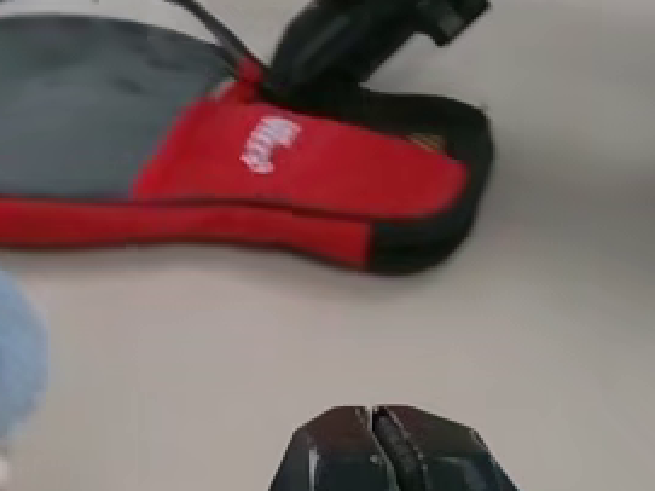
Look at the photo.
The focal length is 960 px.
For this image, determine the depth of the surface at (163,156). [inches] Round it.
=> 14 in.
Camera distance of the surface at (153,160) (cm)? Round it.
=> 36 cm.
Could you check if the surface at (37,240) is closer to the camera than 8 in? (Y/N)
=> N.
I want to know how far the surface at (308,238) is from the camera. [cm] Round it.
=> 33 cm.
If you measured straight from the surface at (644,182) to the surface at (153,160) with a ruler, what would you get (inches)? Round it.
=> 8 in.
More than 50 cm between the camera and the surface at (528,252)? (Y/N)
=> N.
